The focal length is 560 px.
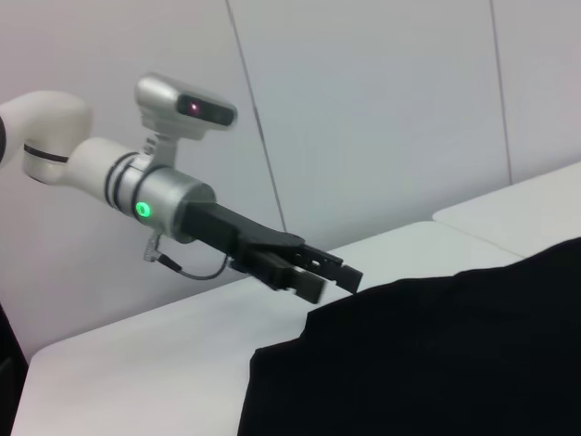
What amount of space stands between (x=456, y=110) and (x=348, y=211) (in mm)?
231

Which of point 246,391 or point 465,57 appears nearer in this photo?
point 246,391

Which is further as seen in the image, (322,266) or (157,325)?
(157,325)

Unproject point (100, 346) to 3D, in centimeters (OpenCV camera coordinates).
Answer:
(-23.8, 16.1, 71.1)

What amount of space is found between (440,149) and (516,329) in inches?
17.42

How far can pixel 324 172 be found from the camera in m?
0.87

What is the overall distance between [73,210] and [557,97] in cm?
76.8

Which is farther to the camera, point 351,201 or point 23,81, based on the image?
point 351,201

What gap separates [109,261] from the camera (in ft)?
2.70

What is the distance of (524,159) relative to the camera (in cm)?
94.0

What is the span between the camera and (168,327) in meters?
0.71

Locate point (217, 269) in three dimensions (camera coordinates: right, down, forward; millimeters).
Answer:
(-114, 80, 871)

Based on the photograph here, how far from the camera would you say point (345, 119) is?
85.3 centimetres

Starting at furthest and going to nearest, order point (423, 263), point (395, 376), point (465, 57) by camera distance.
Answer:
1. point (465, 57)
2. point (423, 263)
3. point (395, 376)

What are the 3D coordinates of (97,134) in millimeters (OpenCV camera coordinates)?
(-264, -115, 779)

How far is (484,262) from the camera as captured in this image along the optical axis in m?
0.68

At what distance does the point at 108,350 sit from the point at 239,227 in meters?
0.30

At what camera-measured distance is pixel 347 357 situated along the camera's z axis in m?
0.54

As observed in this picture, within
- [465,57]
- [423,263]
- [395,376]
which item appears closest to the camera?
[395,376]

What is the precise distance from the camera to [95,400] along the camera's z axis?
23.15 inches

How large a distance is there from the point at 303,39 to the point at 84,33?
292mm

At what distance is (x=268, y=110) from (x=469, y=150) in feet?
1.11

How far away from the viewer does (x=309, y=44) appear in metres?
0.81
